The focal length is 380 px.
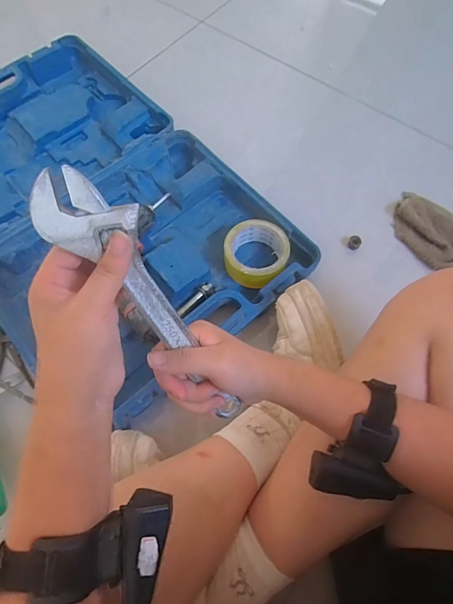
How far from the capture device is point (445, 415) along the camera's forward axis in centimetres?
30.2

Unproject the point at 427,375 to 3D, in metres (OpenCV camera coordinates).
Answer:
(0.190, 0.069, 0.358)

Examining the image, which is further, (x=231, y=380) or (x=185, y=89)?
(x=185, y=89)

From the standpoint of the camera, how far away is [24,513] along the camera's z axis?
0.744 feet

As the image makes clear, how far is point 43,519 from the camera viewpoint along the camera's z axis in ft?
0.739

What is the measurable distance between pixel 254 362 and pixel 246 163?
20.72 inches

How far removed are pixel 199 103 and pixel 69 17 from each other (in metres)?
0.461

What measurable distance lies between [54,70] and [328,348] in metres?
0.822

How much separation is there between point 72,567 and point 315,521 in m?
0.233

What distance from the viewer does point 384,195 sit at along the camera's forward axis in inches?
26.72

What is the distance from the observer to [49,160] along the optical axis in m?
0.732

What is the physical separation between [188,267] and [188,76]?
494 millimetres

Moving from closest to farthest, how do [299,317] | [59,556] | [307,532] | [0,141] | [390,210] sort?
[59,556], [307,532], [299,317], [390,210], [0,141]

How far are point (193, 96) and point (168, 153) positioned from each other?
181mm

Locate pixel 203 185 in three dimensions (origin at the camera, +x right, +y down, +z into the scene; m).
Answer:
(-0.040, -0.206, 0.669)

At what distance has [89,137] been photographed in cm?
74.6

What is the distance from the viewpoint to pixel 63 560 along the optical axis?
225 mm

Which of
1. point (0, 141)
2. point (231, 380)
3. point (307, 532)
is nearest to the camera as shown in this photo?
point (231, 380)

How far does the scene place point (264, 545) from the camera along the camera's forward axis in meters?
0.381

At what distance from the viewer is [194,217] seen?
2.199ft

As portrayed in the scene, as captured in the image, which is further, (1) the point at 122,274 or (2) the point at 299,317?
(2) the point at 299,317

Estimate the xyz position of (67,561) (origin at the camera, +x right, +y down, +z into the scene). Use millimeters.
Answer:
(-95, 155, 226)

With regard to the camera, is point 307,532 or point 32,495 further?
point 307,532
